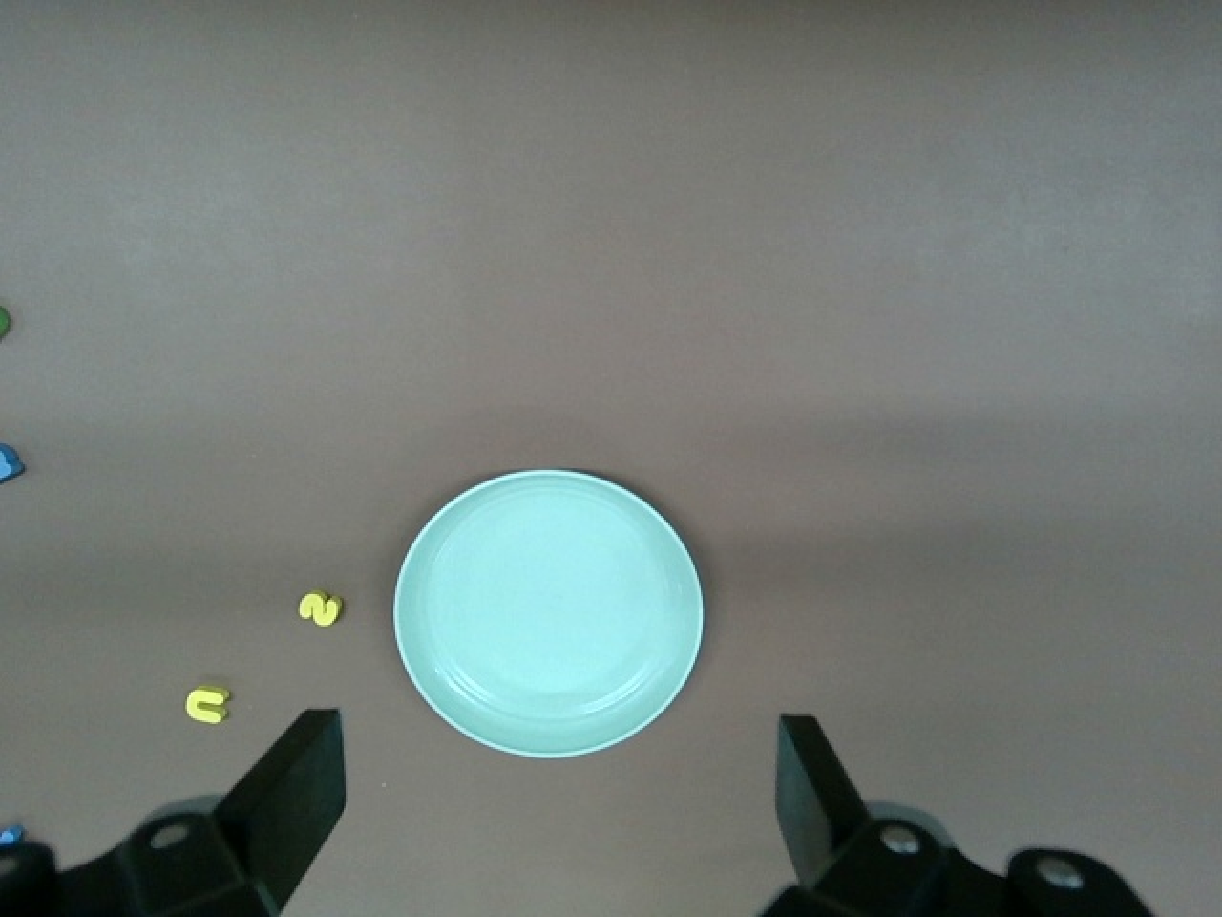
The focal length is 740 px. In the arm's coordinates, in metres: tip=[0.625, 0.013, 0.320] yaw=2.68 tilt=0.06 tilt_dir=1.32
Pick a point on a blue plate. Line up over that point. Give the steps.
Blue plate: at (548, 610)
Going straight down, the gripper lands at: (587, 466)
Error right in the picture ~ -0.028 m
Error up in the picture ~ -0.098 m
Picture right, in the arm's axes = (cos(yaw), sin(yaw)) = (cos(2.68), sin(2.68)) = (-0.895, 0.445)
Picture up, in the arm's axes = (-sin(yaw), cos(yaw)) = (-0.445, -0.895)
Move = error right * picture right + error up * picture up = -0.028 * (-0.895, 0.445) + (-0.098) * (-0.445, -0.895) = (0.069, 0.075) m
Target = tip + move = (0.625, 0.013) + (0.069, 0.075) = (0.694, 0.088) m
Distance to move = sqrt(0.069**2 + 0.075**2) = 0.102 m
Lined up before moving (within 0.02 m)? 0.102 >= 0.02, so no
